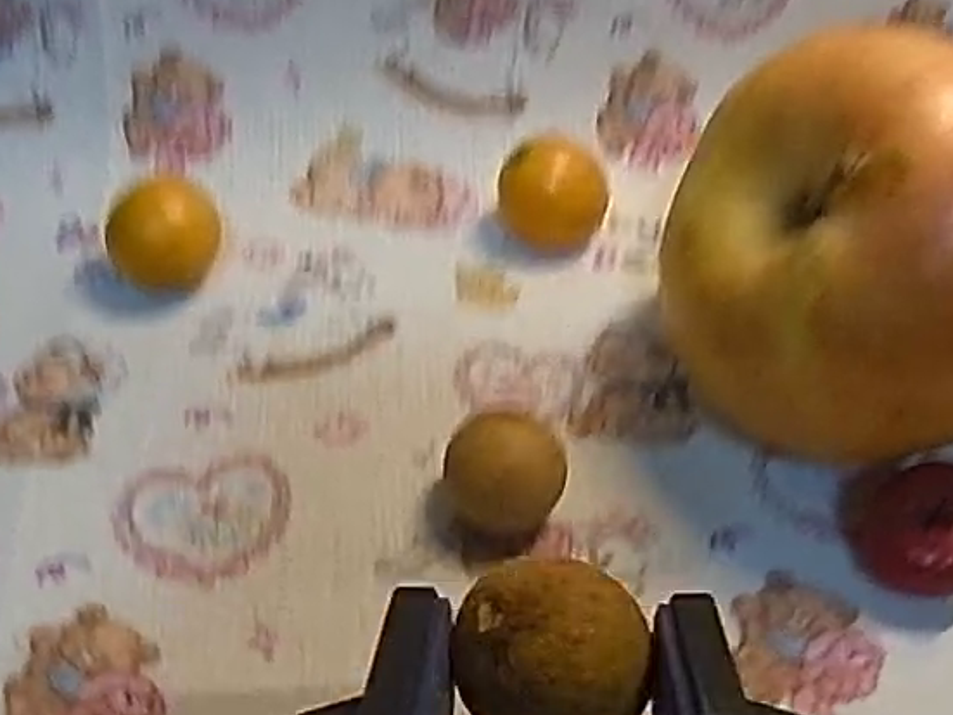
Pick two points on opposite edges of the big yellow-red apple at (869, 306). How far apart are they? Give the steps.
Real size: about 8.1 cm
Endpoints: (869, 26), (869, 461)
Size in pixels = 461 - 26 = 435 px
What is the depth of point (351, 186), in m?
0.282
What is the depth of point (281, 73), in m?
0.276
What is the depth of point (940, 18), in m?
0.292
